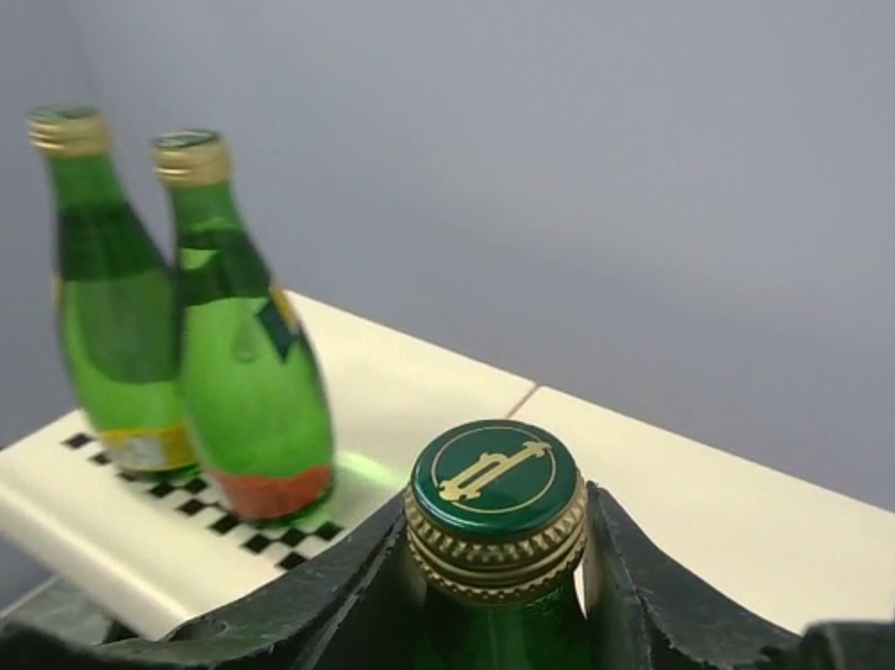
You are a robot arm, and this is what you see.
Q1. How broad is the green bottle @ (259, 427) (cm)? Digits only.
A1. 4.7

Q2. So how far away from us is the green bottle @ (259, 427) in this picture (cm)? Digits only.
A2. 32.0

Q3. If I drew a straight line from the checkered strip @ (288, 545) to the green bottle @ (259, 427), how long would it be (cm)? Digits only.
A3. 6.6

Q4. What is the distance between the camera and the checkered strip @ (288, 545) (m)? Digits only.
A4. 0.349

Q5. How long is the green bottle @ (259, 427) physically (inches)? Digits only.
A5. 7.1

